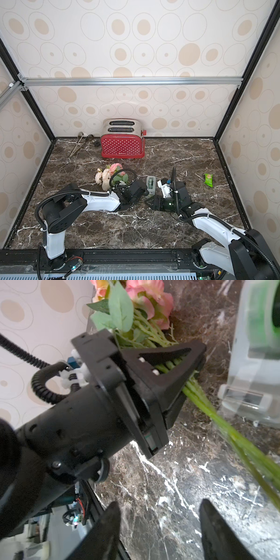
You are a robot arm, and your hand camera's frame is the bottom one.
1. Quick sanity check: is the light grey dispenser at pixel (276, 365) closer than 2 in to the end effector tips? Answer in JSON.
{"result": false}
